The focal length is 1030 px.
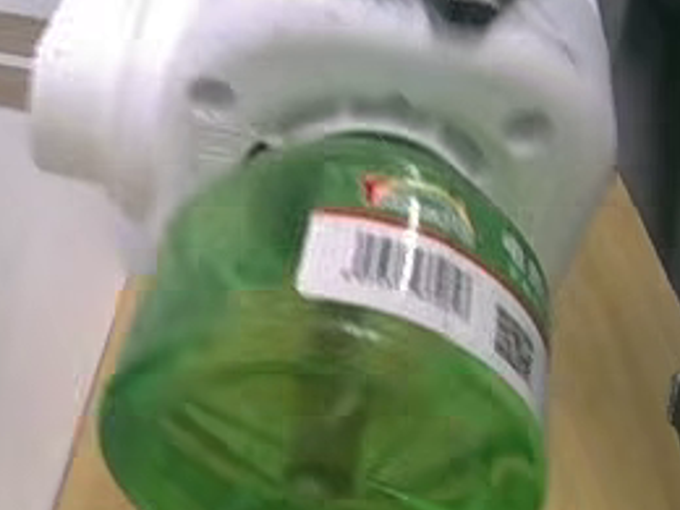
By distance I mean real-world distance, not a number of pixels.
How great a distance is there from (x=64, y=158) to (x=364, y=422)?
0.191ft

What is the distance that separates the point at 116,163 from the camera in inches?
5.02

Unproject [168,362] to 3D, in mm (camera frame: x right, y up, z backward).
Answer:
(-16, -10, -92)

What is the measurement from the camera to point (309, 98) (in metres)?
0.12

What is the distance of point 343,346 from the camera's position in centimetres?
9.2

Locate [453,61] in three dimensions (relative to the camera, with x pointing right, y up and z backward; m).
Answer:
(0.012, 0.020, -0.111)

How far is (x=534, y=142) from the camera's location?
0.388 feet

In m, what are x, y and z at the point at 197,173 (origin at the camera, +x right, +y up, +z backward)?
(-0.017, 0.010, -0.122)

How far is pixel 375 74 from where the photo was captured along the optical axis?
0.11 metres

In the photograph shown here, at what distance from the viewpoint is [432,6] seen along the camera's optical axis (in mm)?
112

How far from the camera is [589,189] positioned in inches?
4.82

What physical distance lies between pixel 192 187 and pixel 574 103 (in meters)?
0.04

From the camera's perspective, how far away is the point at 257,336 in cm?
9.2

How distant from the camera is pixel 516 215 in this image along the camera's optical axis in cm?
12.2

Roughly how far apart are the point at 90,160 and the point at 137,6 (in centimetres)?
2.0
